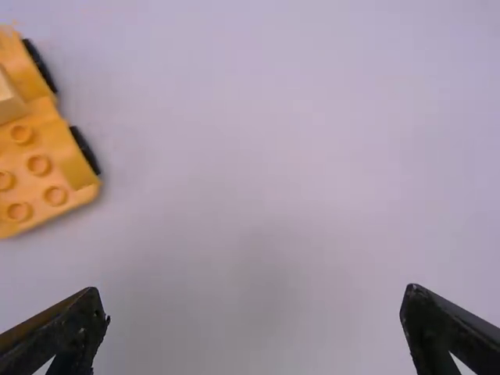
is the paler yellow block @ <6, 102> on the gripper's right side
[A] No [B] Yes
[A]
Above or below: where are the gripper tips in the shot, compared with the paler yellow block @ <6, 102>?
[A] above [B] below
[B]
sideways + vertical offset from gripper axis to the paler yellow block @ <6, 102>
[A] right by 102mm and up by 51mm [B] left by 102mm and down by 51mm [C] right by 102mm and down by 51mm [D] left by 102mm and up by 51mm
[D]
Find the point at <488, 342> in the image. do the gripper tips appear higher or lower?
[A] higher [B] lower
[A]
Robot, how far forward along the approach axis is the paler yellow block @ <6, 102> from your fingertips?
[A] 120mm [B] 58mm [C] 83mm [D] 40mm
[B]
